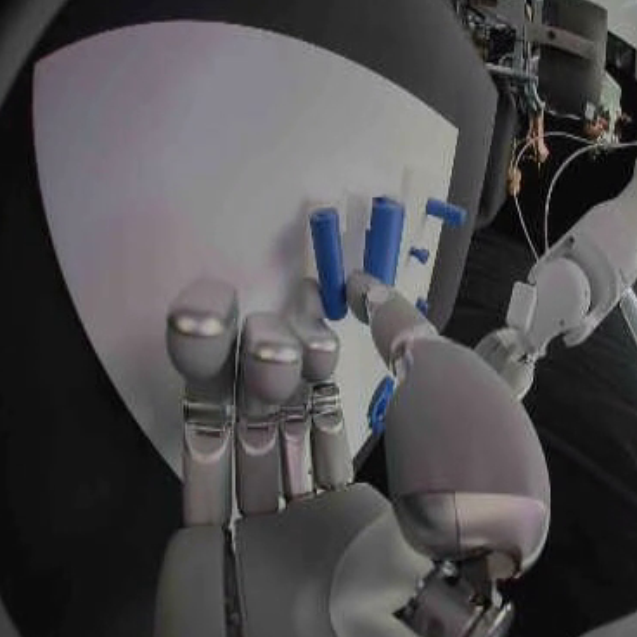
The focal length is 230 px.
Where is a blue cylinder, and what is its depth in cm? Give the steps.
Location: (383, 241)
Edges: (365, 237), (401, 243)
Size in pixels = sqrt((401 - 365)**2 + (243 - 237)**2) = 36 px
Physical size ~ 2.5 cm
Distance from the camera = focal length * physical size / size in pixels = 230 * 2.5 / 36 = 16.0 cm
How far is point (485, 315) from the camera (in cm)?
137.3
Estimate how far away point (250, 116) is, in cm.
7.6
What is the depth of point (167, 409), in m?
0.10
